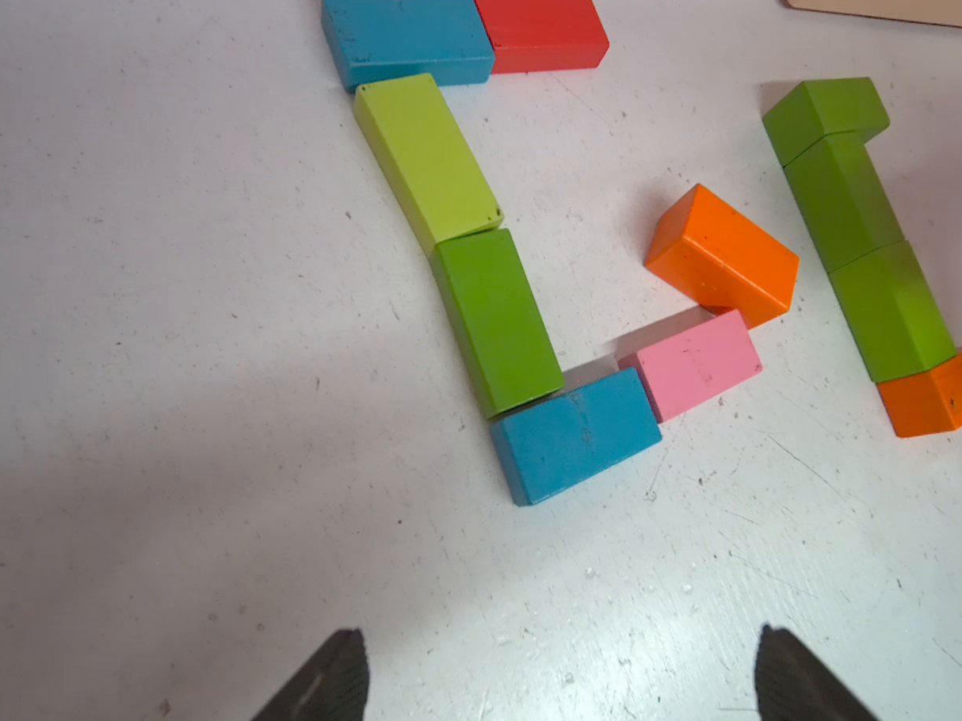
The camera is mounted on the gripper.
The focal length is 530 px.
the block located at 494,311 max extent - 0.061 metres
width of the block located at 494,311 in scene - 0.031 metres
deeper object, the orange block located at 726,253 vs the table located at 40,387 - The orange block
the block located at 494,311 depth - 0.189 metres
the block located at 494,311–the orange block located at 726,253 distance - 0.102 metres
